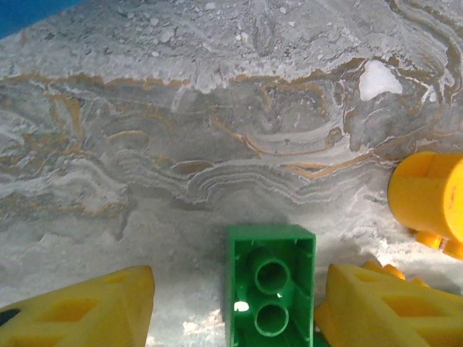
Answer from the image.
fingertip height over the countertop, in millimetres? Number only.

32

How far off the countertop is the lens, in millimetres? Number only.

122

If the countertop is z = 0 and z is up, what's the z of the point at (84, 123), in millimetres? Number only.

0

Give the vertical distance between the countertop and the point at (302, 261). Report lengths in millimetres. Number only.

18

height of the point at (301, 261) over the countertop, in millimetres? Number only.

17

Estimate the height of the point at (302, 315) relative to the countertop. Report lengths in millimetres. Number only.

18

